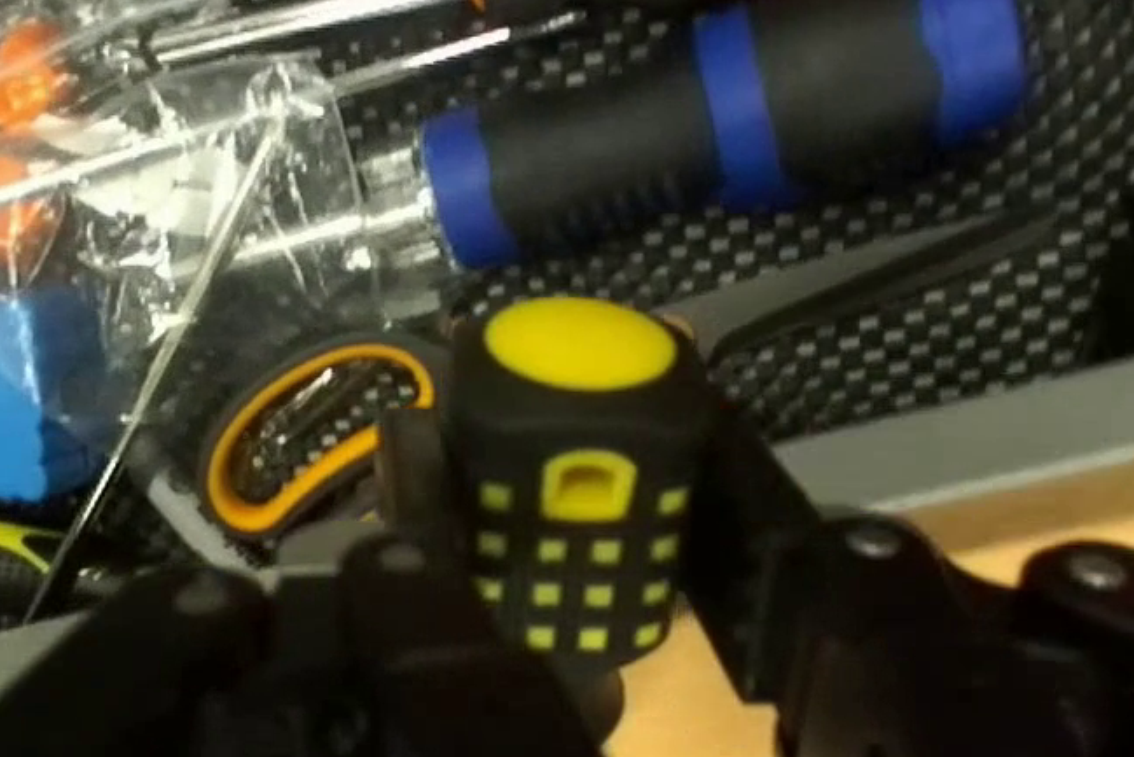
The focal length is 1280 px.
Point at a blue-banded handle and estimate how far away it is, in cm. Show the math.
Pixel: (815, 86)
Opposite edges: (433, 186), (1024, 38)
Apparent size = sqrt((1024 - 433)**2 + (186 - 38)**2) = 609 px
True size ~ 11.4 cm
Distance = focal length * true size / apparent size = 1280 * 11.4 / 609 = 24.0 cm
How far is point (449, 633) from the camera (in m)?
0.12
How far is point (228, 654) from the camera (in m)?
0.12
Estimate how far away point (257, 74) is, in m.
0.28
